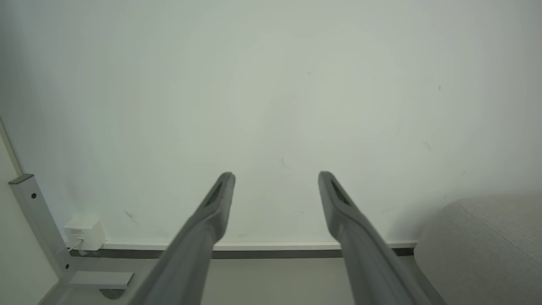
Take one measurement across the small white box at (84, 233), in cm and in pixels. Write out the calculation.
Actual size ≈ 11.1 cm
Edge pixels: (79, 217), (90, 250)
Size in the image = √((90 - 79)² + (250 - 217)²) = 35 px
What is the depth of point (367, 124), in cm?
56.7
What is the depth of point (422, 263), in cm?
58.3
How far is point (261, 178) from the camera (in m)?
0.61
